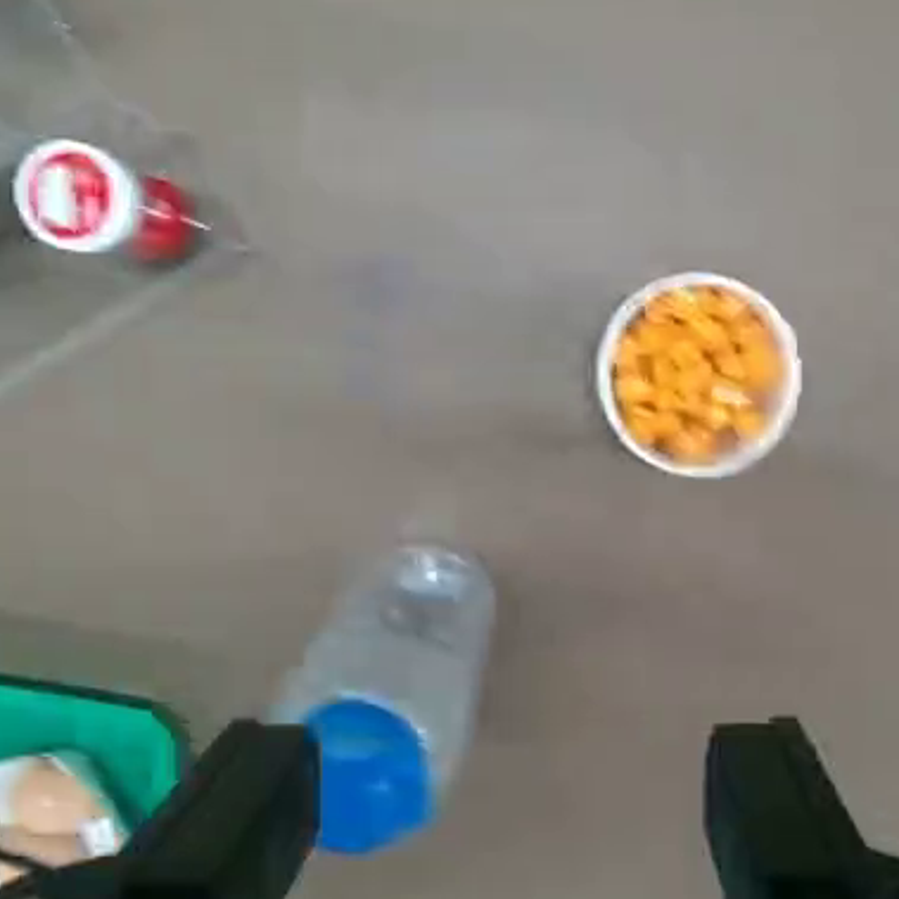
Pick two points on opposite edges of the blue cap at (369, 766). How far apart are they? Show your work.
True span ≈ 6.0 cm
Edge pixels: (363, 701), (377, 847)
Span in pixels = √((377 - 363)² + (847 - 701)²) = 147 px
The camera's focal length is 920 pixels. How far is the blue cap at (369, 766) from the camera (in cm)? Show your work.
Distance from the camera = focal length × true span / span in pixels = 920 × 6.0 / 147 = 37.6 cm
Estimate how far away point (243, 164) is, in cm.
57.2
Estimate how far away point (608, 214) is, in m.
0.58
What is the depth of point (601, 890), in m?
0.66
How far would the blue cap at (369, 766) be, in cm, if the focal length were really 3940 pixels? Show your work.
Distance from the camera = focal length × true span / span in pixels = 3940 × 6.0 / 147 = 160.8 cm
